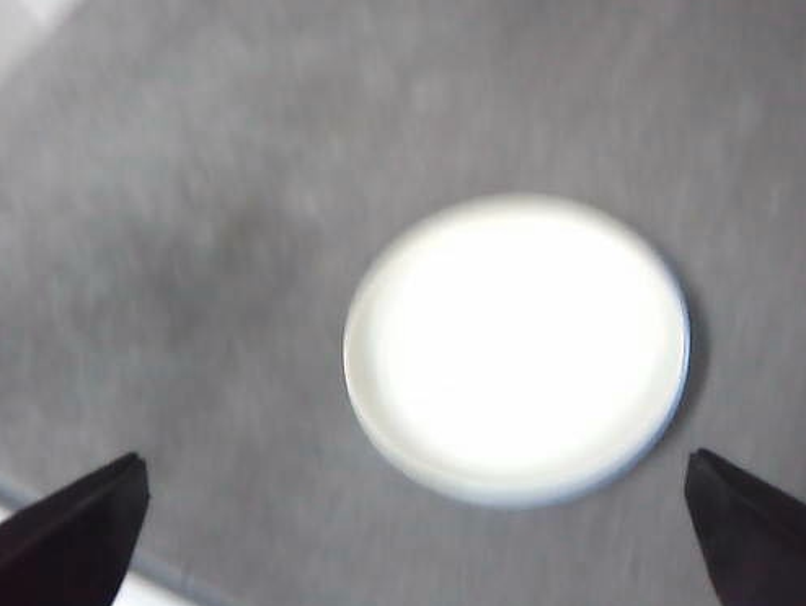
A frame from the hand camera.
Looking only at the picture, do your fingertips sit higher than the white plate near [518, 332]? No.
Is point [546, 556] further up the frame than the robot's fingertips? No.
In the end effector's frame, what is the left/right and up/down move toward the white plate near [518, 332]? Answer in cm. 6.6 cm to the right, then 12.2 cm down.
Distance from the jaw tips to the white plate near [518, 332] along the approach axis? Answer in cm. 33.4 cm.
